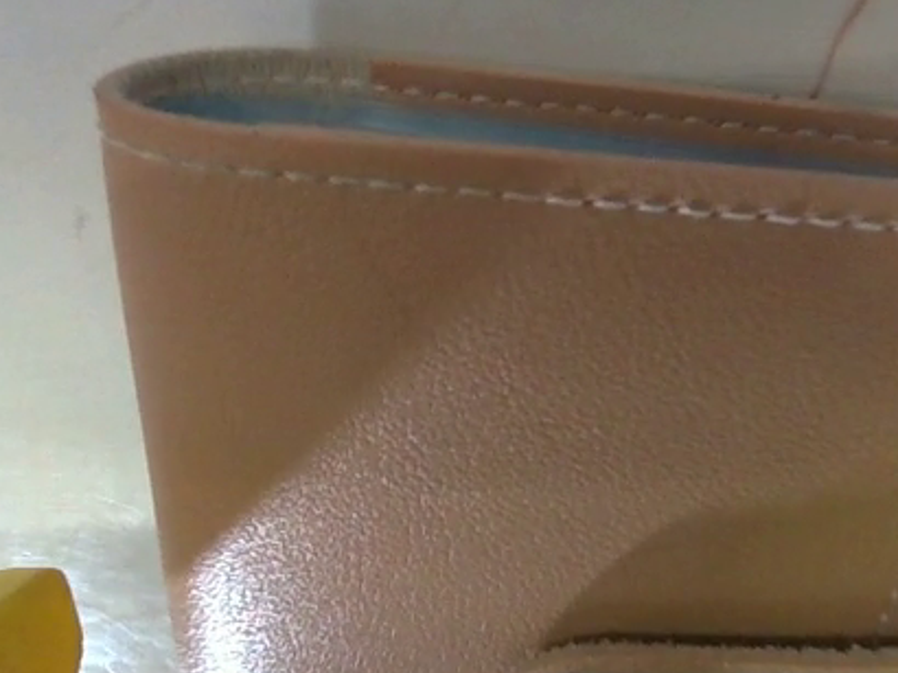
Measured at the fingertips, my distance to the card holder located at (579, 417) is 3.9 cm.
